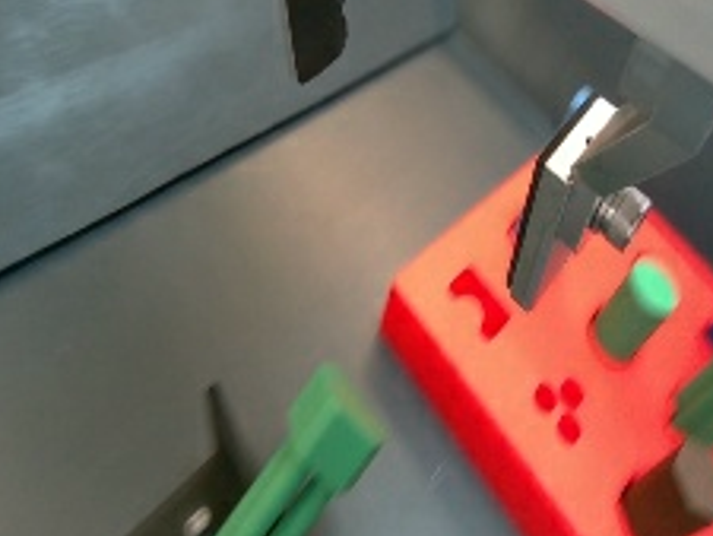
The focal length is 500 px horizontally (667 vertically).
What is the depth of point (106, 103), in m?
0.368
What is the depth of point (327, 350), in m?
0.364
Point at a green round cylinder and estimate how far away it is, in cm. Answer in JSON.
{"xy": [644, 299], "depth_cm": 31.3}
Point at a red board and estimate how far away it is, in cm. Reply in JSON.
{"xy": [559, 429], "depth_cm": 32.8}
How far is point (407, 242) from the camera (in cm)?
42.6
